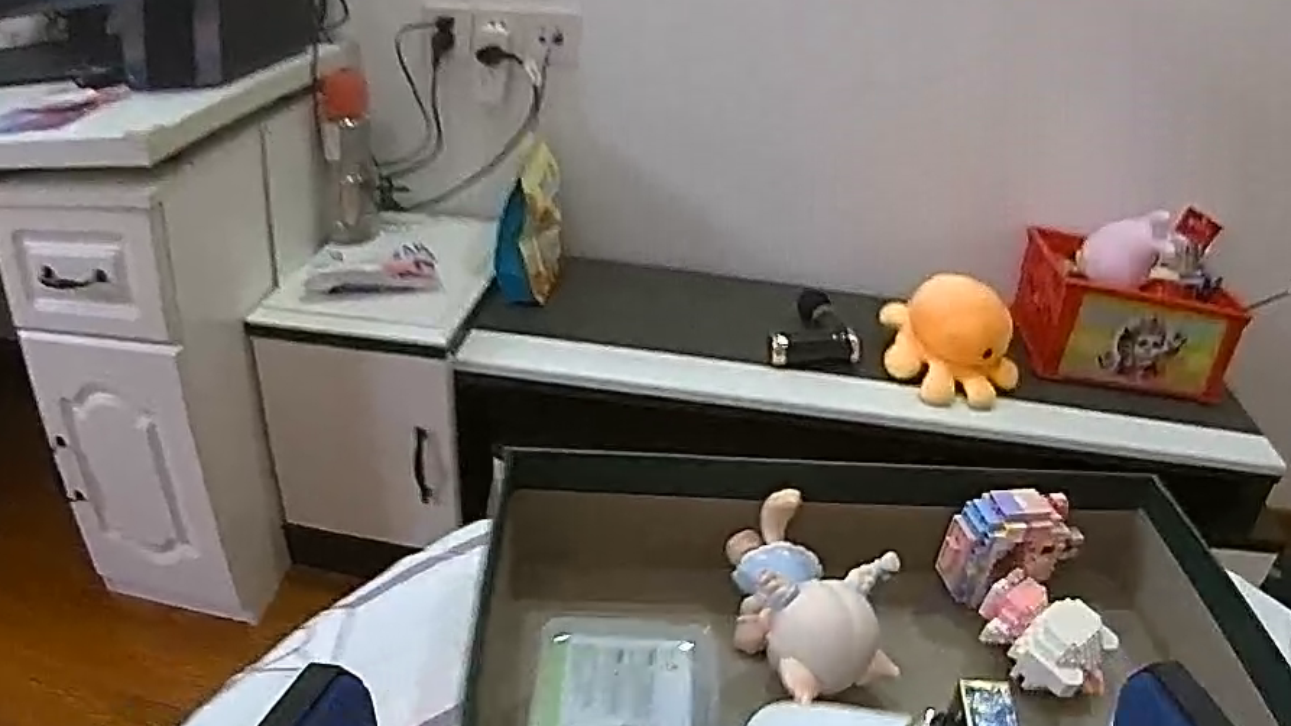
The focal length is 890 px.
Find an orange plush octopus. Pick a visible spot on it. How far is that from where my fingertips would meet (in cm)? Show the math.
Where the fingertips would meet: at (736, 645), depth ≈ 13.1 cm
Orange plush octopus: at (956, 326), depth ≈ 113.7 cm
Forward = object depth − fingertip depth = 113.7 − 13.1 = 100.6 cm
Right of the fingertips ≈ 28.5 cm
Down from the fingertips ≈ -14.8 cm
Distance = √(forward² + right² + down²) = √(100.6² + 28.5² + (-14.8)²) = 105.6 cm
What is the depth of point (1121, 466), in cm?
113.4
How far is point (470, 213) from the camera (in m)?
1.359
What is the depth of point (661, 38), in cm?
123.3
